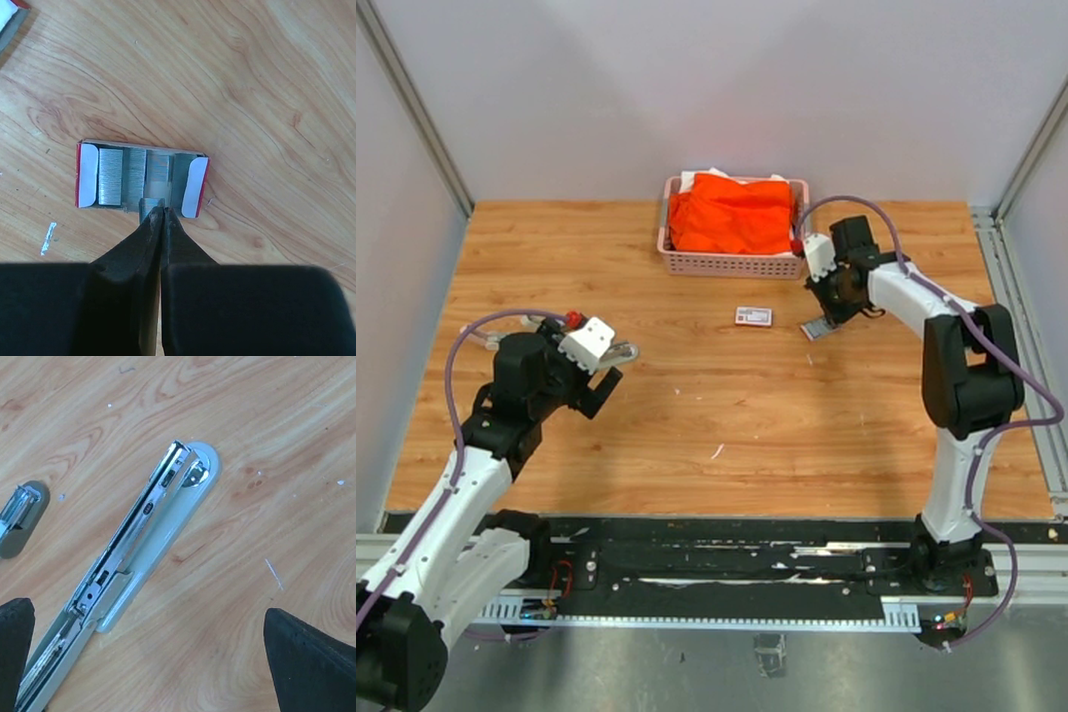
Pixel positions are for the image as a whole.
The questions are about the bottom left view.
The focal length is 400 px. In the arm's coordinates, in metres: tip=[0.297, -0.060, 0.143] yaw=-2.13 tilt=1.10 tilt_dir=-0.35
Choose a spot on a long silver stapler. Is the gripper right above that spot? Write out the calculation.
Long silver stapler: pixel (133, 553)
Where the gripper would land: (220, 625)
Gap right in the image ≈ -0.057 m
Gap up in the image ≈ 0.048 m
Image right, in the arm's axes = (cos(yaw), sin(yaw)) = (cos(-2.13), sin(-2.13)) = (-0.531, -0.848)
Image up, in the arm's axes = (-sin(yaw), cos(yaw)) = (0.848, -0.531)
Move = gap right × image right + gap up × image up = -0.057 × (-0.531, -0.848) + 0.048 × (0.848, -0.531) = (0.071, 0.023) m
Target = tip + move = (0.297, -0.060) + (0.071, 0.023) = (0.368, -0.037) m
Length of the move = √(0.071² + 0.023²) = 0.075 m
Lined up (within 0.02 m)? 0.075 ≥ 0.02, so no
